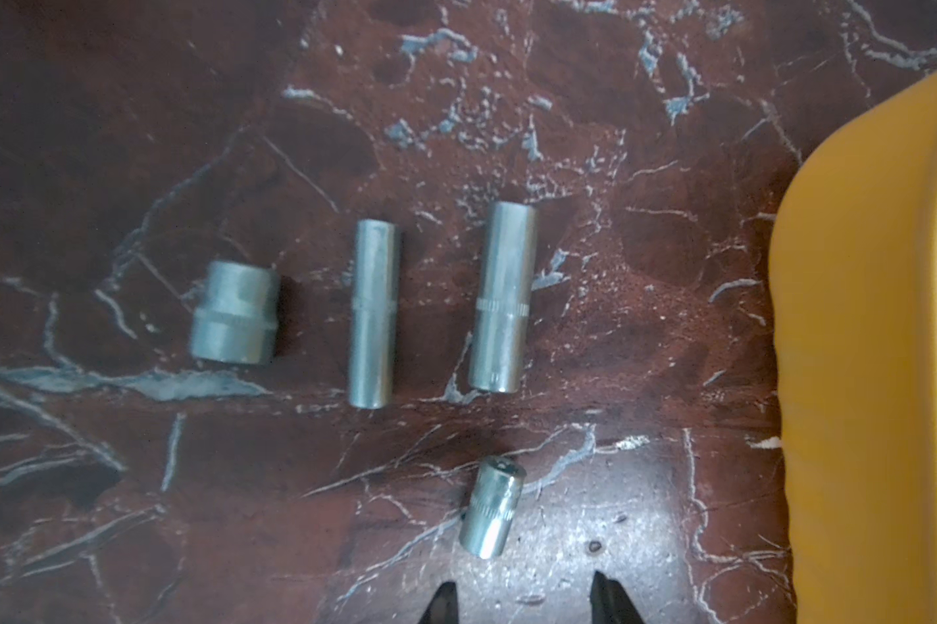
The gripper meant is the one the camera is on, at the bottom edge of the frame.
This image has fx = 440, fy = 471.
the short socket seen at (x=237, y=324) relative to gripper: left 7.1 cm, up 4.4 cm, forward 3.7 cm
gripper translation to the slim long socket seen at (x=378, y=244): left 3.9 cm, up 5.9 cm, forward 5.3 cm
